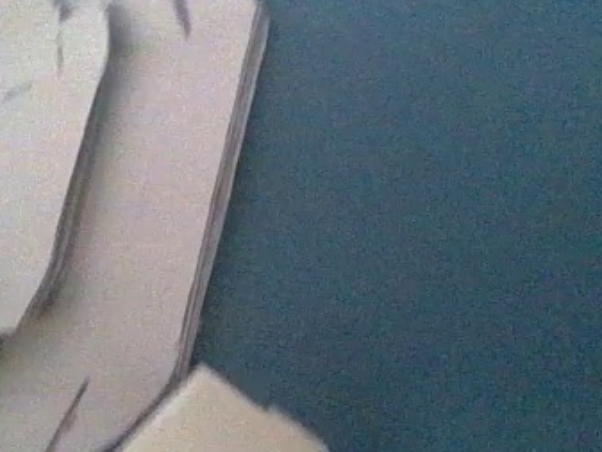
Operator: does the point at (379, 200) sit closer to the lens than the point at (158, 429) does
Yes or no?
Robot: no
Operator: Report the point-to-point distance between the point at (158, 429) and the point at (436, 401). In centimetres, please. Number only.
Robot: 12.0
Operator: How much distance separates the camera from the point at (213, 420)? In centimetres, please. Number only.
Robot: 23.1
